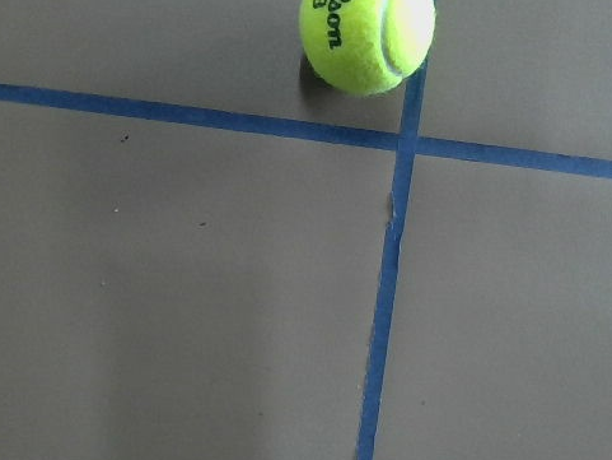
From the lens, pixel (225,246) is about 13 inches away.
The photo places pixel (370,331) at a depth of 13 inches.
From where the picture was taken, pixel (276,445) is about 13 inches away.
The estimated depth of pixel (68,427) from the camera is 14 inches.
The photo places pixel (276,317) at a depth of 13 inches.
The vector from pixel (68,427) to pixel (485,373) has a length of 10 inches.
